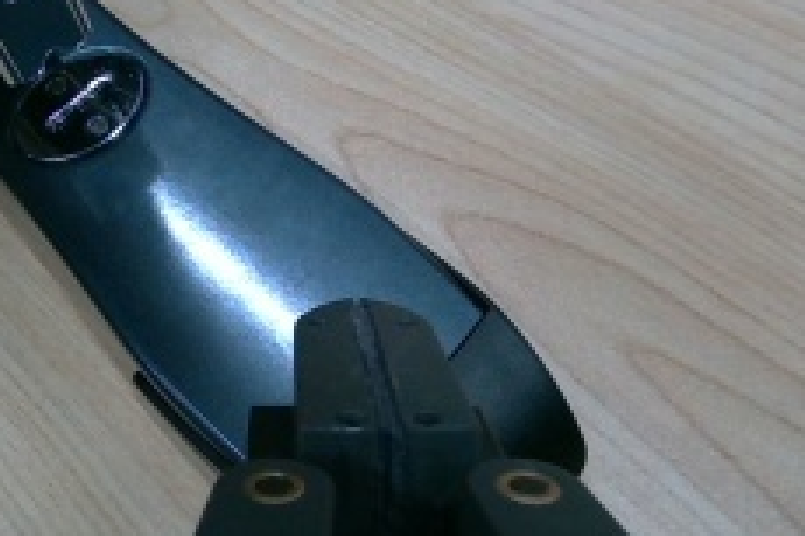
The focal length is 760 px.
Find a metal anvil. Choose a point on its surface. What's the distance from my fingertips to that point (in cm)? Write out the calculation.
Where the fingertips would meet: at (353, 359), depth ≈ 11.2 cm
Metal anvil: at (75, 103), depth ≈ 14.3 cm
Ahead = object depth - fingertip depth = 14.3 - 11.2 = 3.1 cm
Right of the fingertips ≈ -5.0 cm
Down from the fingertips ≈ -4.6 cm
Total distance = √(ahead² + right² + down²) = √(3.1² + (-5.0)² + (-4.6)²) = 7.5 cm
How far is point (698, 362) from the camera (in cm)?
12.6
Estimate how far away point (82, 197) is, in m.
0.137
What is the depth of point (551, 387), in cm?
11.2
